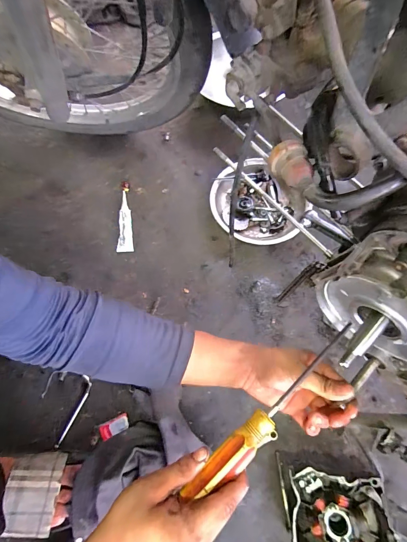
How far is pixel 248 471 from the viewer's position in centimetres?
50.0

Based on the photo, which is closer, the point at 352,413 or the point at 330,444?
the point at 352,413

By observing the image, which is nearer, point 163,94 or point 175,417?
point 175,417

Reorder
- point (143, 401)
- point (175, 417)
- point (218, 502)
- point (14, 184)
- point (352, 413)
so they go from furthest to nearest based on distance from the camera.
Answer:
point (14, 184) > point (143, 401) > point (175, 417) > point (352, 413) > point (218, 502)

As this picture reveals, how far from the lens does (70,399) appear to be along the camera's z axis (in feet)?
1.761

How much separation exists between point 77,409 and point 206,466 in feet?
1.128

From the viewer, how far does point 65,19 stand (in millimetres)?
430

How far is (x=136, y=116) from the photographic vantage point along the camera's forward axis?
0.637 metres

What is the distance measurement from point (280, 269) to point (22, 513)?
591 mm

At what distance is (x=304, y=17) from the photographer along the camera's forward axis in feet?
0.641

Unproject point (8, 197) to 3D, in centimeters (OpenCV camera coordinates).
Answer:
(-44.3, -16.7, 66.9)

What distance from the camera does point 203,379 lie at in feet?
1.196

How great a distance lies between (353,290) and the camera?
11.23 inches

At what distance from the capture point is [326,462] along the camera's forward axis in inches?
19.96

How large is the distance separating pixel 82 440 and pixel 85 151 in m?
0.618

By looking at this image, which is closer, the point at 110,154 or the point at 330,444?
the point at 330,444

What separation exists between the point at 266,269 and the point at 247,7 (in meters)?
0.470

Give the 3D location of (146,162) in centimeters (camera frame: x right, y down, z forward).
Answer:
(-13.8, -26.5, 71.3)

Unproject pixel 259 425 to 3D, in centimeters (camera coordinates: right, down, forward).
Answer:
(5.6, 15.4, 29.2)

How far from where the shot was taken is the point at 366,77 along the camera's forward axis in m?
0.169

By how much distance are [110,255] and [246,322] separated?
32.3 cm

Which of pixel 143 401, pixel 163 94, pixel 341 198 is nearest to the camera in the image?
pixel 341 198

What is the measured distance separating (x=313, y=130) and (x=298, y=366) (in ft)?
0.810
